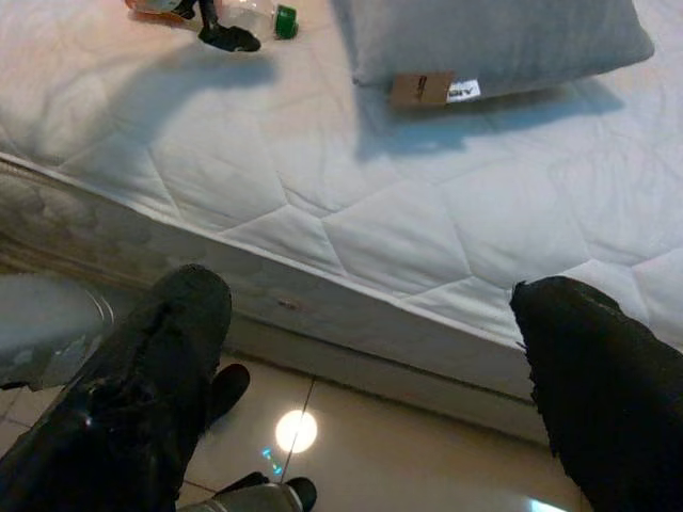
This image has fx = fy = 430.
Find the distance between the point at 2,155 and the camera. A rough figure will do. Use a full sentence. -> Looking through the camera, the point at 2,155 is about 0.46 meters away.
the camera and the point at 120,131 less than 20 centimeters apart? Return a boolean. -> false
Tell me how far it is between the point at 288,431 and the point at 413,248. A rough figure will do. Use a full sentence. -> In the real scene, the point at 288,431 and the point at 413,248 are separated by 0.55 meters, point to point.
